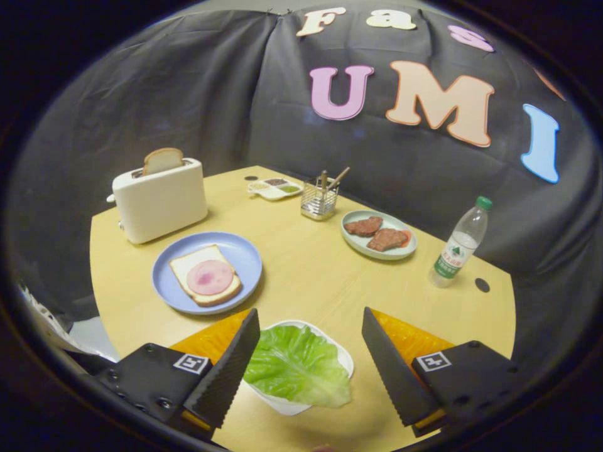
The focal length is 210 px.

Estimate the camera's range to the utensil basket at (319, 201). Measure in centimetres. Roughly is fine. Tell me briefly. The camera is 55cm from the utensil basket at (319, 201).
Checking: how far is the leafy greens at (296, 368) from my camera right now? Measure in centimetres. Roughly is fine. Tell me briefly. Depth: 21cm.
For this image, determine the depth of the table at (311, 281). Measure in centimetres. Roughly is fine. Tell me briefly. Approximately 39cm.
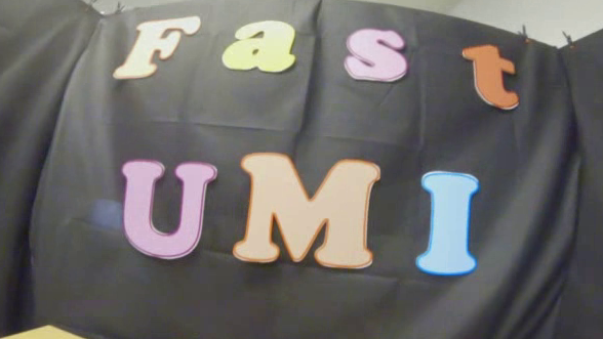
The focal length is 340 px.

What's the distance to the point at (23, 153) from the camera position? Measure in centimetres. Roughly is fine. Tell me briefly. 87cm.
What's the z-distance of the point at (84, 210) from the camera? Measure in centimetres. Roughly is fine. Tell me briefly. Approximately 92cm.
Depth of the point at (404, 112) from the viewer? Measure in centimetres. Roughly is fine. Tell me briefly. Roughly 97cm.
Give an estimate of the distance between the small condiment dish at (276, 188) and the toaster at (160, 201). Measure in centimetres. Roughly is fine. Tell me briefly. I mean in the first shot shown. Estimated: 42cm.
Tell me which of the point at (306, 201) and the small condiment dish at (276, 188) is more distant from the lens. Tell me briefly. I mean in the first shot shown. That's the small condiment dish at (276, 188).
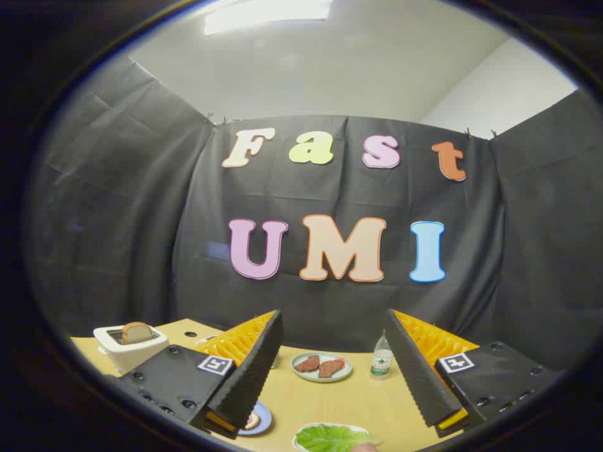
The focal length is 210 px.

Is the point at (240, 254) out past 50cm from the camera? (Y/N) Y
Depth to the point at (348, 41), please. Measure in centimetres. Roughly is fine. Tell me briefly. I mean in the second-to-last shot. The camera is 107cm from the point at (348, 41).
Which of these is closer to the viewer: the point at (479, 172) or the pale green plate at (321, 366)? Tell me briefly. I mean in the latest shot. The pale green plate at (321, 366), it seems.
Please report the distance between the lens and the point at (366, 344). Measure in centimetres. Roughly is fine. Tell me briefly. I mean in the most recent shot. It's roughly 76cm from the lens.
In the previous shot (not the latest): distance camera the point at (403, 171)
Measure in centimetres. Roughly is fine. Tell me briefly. Estimated at 91cm.
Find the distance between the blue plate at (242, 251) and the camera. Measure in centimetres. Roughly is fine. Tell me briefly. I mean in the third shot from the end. I'd say 41cm.
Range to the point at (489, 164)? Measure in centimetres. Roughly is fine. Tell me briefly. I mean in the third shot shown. It's about 84cm away.
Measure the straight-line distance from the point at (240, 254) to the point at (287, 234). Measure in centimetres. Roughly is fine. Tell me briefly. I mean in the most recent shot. approx 27cm
